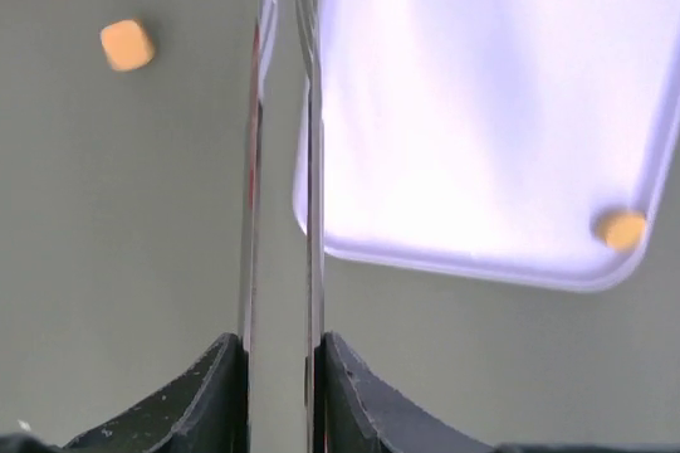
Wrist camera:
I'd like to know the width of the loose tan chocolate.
approx. 3.1 cm

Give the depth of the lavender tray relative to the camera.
approx. 30.8 cm

